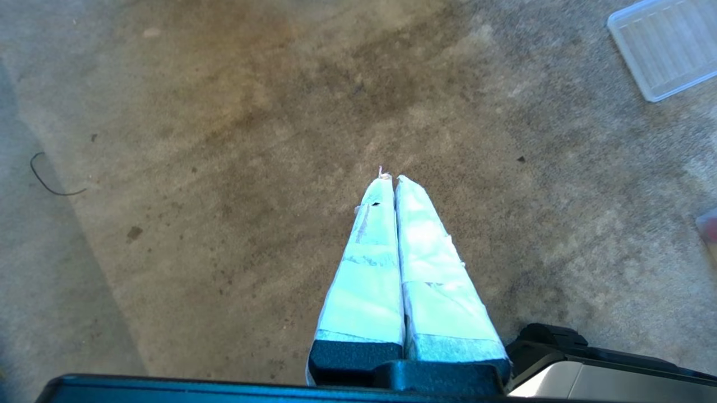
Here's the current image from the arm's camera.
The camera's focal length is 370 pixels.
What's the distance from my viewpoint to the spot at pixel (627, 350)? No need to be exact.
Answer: Its depth is about 62 cm.
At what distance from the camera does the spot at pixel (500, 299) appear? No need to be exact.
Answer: Around 62 cm.
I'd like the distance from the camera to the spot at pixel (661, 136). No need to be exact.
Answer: I'd say 67 cm.
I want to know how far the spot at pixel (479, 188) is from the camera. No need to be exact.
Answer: I'd say 63 cm.
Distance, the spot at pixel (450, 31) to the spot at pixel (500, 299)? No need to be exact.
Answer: That's roughly 49 cm.
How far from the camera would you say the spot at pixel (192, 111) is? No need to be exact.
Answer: Looks like 61 cm.
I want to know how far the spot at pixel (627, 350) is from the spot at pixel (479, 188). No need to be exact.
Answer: I get 38 cm.
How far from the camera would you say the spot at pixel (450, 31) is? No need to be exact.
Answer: Maybe 66 cm.
